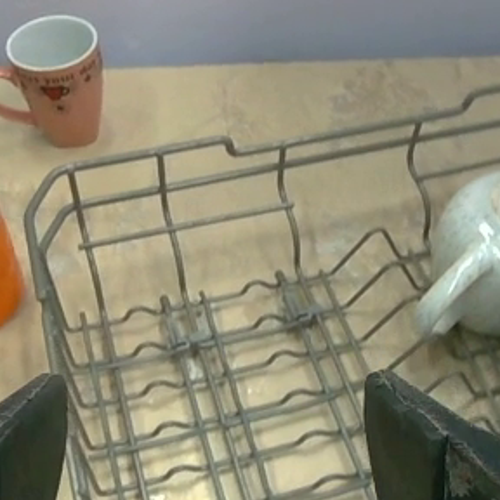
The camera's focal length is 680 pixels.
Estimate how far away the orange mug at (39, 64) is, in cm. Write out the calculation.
Real size ≈ 8.2 cm
Edge pixels: (39, 19), (39, 127)
Size in pixels = 127 - 19 = 108 px
Depth = focal length * real size / size in pixels = 680 * 8.2 / 108 = 51.6 cm
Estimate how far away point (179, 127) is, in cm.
58.7
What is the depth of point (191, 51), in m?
0.656
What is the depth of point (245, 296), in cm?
48.6
